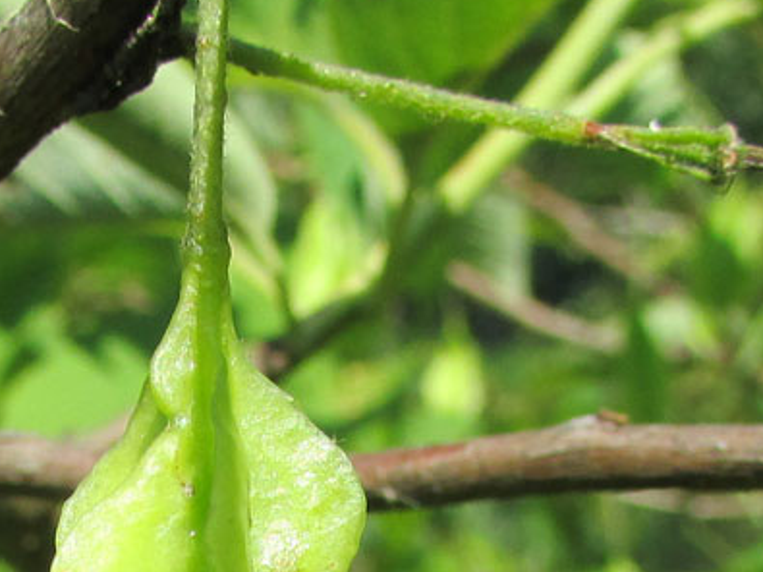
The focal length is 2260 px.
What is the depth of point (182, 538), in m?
0.081
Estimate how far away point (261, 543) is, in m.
0.082
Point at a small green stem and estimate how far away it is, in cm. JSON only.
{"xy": [501, 111], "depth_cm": 7.2}
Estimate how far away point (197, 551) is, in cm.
8.1
